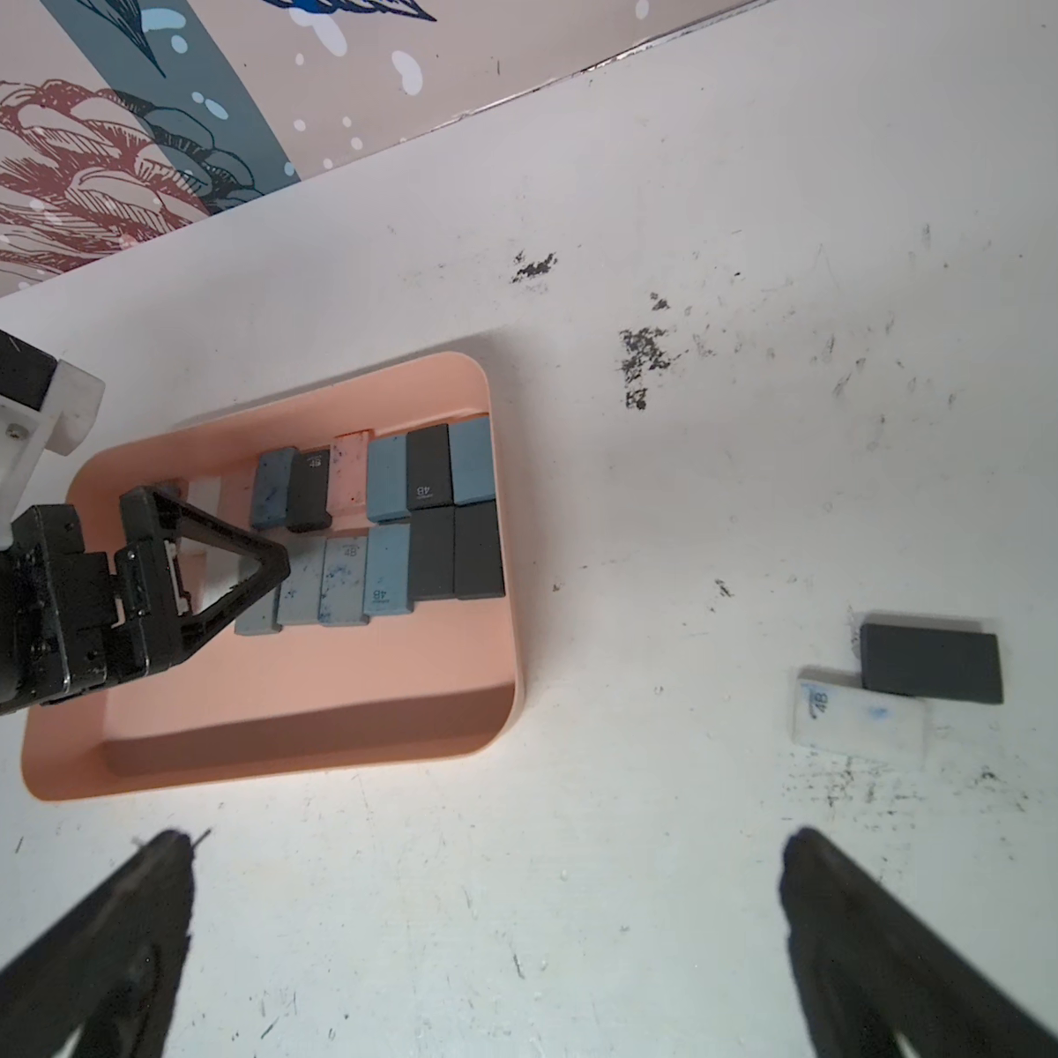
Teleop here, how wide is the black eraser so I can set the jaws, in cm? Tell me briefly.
My estimate is 2.5 centimetres.
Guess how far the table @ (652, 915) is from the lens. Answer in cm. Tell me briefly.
The depth is 24.1 centimetres.
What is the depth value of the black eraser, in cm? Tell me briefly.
The depth is 23.3 centimetres.
